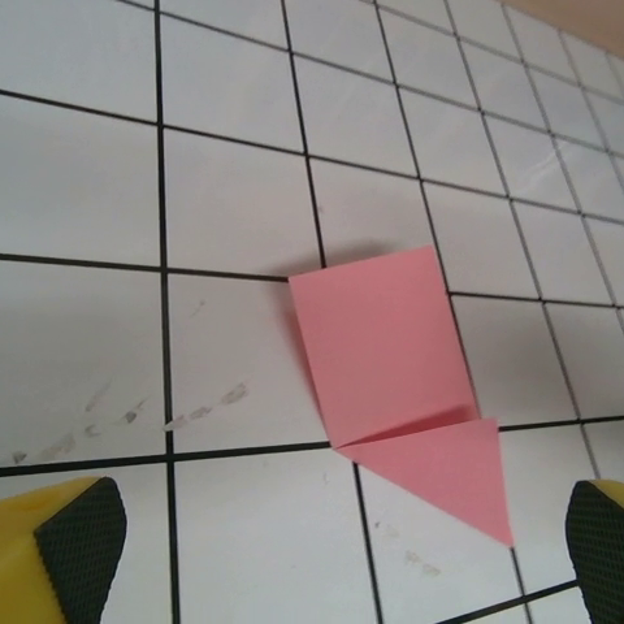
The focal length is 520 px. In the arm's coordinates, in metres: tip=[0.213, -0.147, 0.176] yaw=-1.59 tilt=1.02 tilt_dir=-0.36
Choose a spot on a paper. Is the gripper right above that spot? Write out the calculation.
Paper: pixel (399, 412)
Where the gripper would land: (160, 544)
Offset right in the image ≈ 0.120 m
Offset up in the image ≈ 0.071 m
Image right, in the arm's axes = (cos(yaw), sin(yaw)) = (cos(-1.59), sin(-1.59)) = (-0.019, -1.000)
Image up, in the arm's axes = (-sin(yaw), cos(yaw)) = (1.000, -0.019)
Move = offset right × image right + offset up × image up = 0.120 × (-0.019, -1.000) + 0.071 × (1.000, -0.019) = (0.069, -0.121) m
New position = tip + move = (0.213, -0.147) + (0.069, -0.121) = (0.282, -0.268) m
Distance to move = √(0.069² + (-0.121)²) = 0.139 m
Lined up (within 0.02 m)? 0.139 ≥ 0.02, so no
